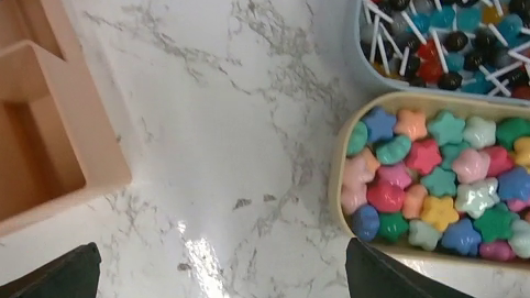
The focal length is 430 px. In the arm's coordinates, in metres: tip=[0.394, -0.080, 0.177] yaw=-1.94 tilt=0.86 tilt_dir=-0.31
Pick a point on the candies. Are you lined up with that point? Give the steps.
Candies: at (452, 181)
Spot straight below the gripper: (239, 220)
Gap right in the picture ≈ 0.142 m
Gap up in the picture ≈ 0.027 m
Picture right, in the arm's axes = (cos(yaw), sin(yaw)) = (cos(-1.94), sin(-1.94)) = (-0.361, -0.933)
Picture up, in the arm's axes = (-sin(yaw), cos(yaw)) = (0.933, -0.361)
Move = gap right × picture right + gap up × picture up = 0.142 × (-0.361, -0.933) + 0.027 × (0.933, -0.361) = (-0.026, -0.142) m
Target = tip + move = (0.394, -0.080) + (-0.026, -0.142) = (0.368, -0.222) m
Length of the move = √((-0.026)² + (-0.142)²) = 0.144 m
Lined up (within 0.02 m)? 0.144 ≥ 0.02, so no
